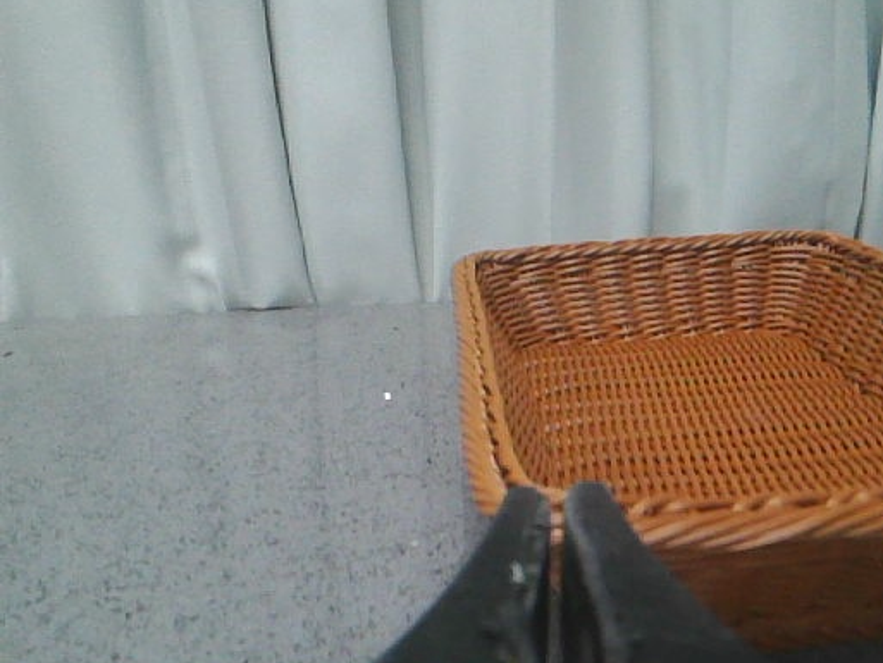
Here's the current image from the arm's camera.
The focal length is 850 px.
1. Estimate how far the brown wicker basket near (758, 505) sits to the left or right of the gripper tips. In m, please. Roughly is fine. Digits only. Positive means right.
+0.05
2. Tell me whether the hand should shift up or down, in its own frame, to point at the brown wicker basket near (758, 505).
down
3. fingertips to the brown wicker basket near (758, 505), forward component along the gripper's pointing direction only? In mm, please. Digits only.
89
